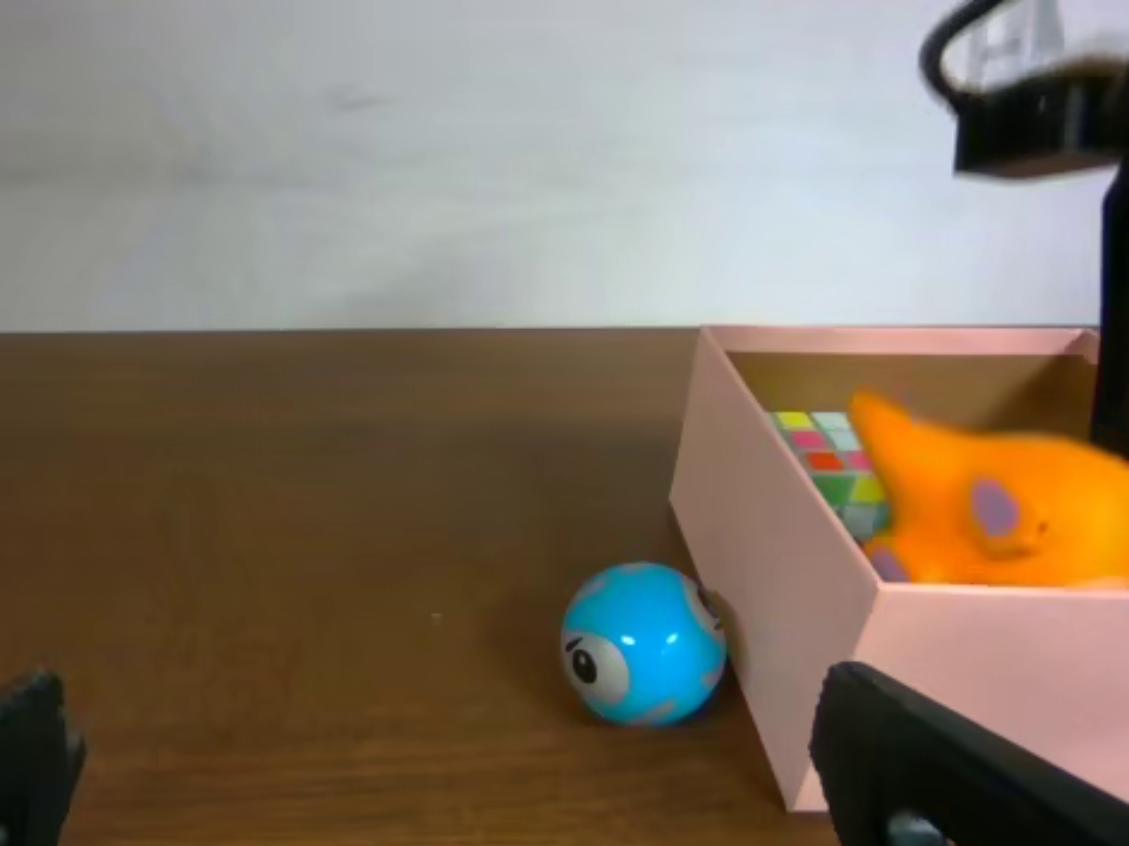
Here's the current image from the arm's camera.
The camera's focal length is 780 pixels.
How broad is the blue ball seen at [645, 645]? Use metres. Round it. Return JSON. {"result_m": 0.06}
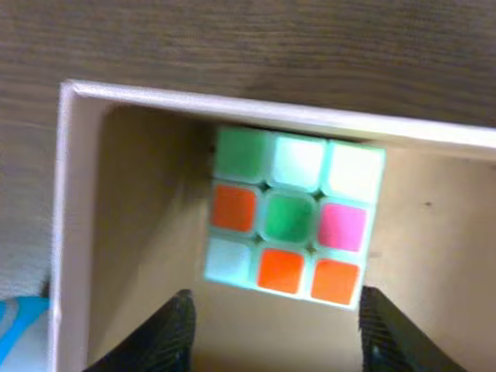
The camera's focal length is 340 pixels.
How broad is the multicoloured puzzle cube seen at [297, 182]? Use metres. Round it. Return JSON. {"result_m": 0.06}
